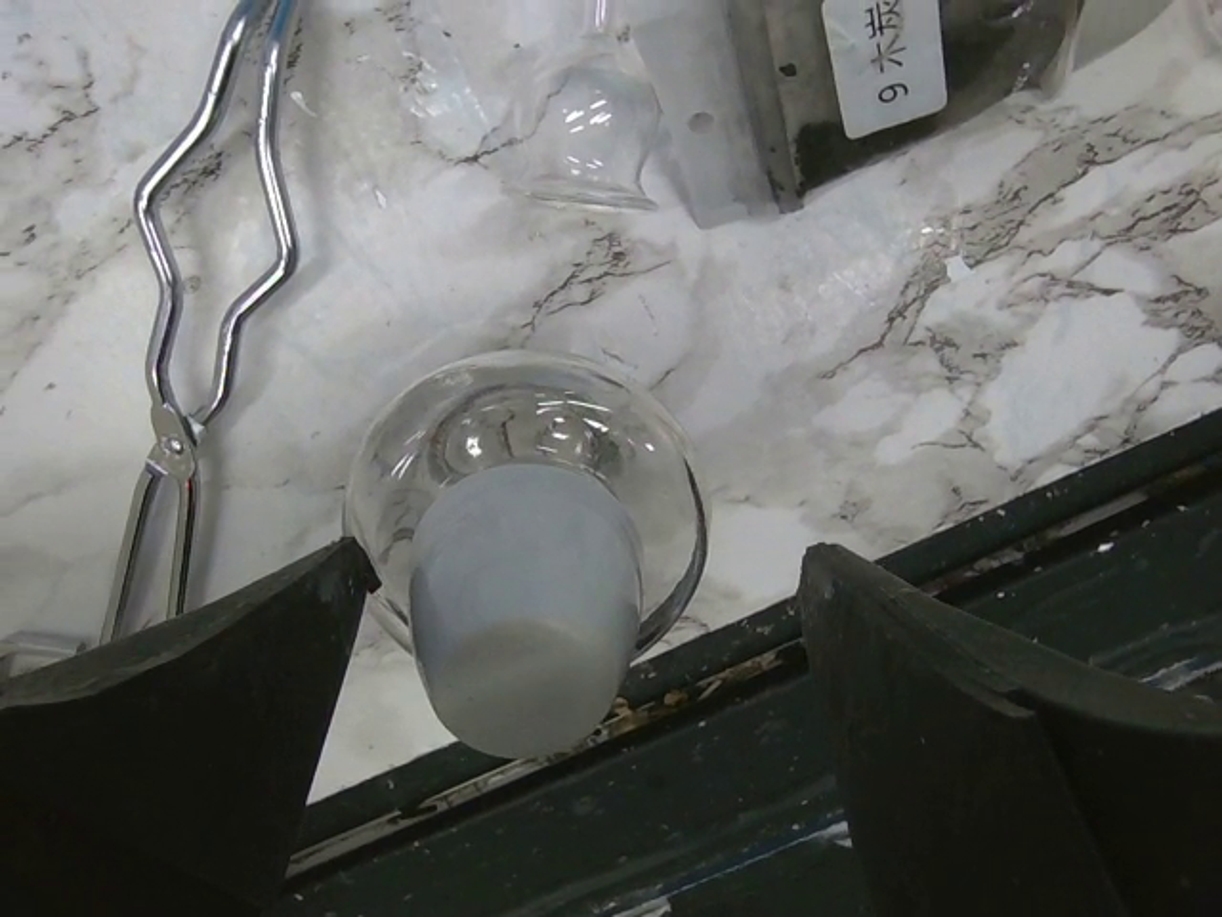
What does the matt grey stopper at x=524, y=612 measure across?
a: 7.8 centimeters
b: 16.4 centimeters
c: 3.7 centimeters
d: 34.4 centimeters
Answer:
c
